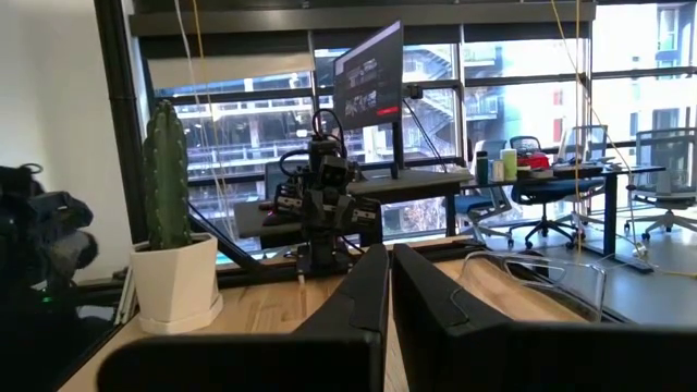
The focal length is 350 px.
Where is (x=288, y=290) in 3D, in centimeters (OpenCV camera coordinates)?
(-13.3, 18.5, 69.8)

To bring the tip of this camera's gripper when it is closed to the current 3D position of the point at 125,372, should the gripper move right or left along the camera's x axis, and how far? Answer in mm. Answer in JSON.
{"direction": "left", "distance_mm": 34}

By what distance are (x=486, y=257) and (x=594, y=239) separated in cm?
321.0

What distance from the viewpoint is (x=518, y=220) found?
3.517 meters

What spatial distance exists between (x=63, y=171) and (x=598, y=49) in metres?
4.979

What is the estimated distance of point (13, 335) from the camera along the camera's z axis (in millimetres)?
584

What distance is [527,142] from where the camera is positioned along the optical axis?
132.55 inches

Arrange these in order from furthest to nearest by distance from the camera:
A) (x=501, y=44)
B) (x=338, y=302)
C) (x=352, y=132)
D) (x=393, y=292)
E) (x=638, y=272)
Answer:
(x=501, y=44)
(x=638, y=272)
(x=352, y=132)
(x=393, y=292)
(x=338, y=302)

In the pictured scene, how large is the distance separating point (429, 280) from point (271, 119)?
3.491 meters

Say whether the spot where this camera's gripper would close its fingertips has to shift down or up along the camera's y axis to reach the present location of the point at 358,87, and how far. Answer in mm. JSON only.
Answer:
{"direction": "up", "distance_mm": 423}

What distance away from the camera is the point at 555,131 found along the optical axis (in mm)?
3721

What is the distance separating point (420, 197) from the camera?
1.118 meters

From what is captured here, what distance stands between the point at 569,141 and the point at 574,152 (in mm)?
139

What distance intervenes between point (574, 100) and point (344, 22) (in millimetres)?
2526

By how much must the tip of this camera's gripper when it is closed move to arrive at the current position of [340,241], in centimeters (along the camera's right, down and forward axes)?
(-4.5, 8.6, 72.1)

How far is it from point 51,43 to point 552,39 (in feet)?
14.284

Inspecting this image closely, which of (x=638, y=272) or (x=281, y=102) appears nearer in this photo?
(x=638, y=272)

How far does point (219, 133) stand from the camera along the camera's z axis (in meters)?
3.347

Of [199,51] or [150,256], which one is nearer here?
[150,256]

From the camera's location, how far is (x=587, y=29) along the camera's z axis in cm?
358.3

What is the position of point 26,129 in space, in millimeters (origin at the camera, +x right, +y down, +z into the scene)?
(-2260, -462, 2405)

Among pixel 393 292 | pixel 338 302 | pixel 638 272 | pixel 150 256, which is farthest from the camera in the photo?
pixel 638 272

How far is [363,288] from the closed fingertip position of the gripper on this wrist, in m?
0.036

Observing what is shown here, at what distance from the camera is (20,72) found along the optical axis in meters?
2.379

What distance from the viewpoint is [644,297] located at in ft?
7.411

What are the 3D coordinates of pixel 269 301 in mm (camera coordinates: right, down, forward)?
(-159, 194, 654)
